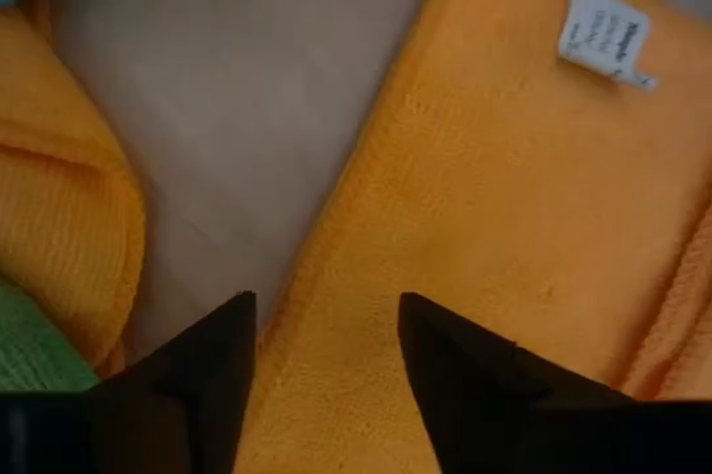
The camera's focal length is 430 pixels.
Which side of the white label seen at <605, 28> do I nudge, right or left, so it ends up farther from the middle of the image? Left
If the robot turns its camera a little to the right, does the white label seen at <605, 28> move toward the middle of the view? Yes
